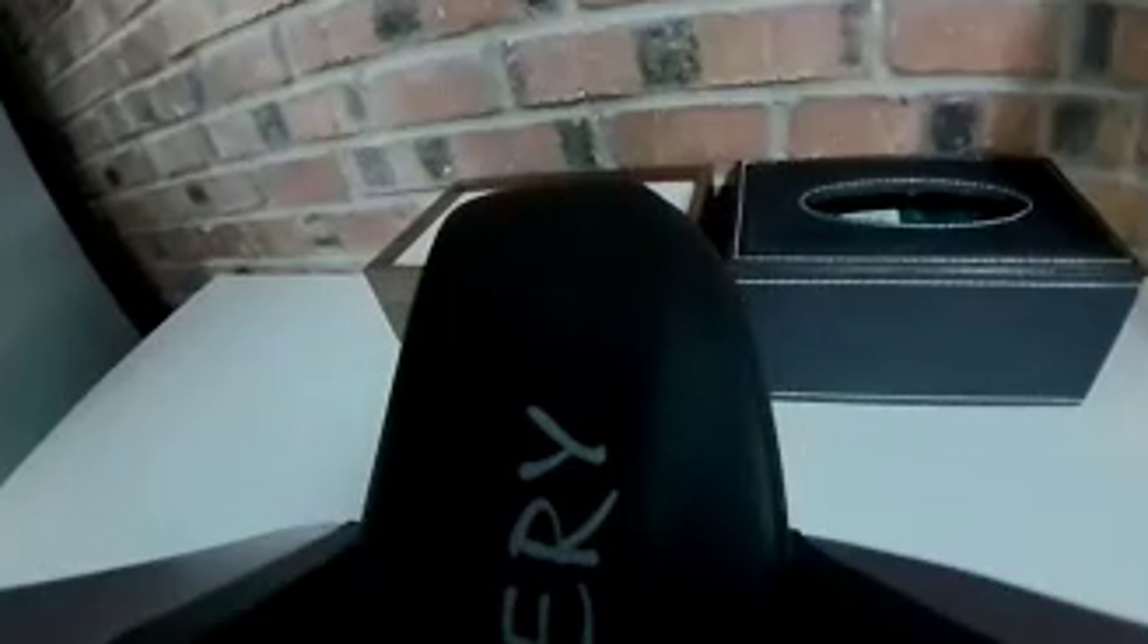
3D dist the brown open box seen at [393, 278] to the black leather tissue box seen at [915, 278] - 0.287m
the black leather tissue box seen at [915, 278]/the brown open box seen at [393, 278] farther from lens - the brown open box
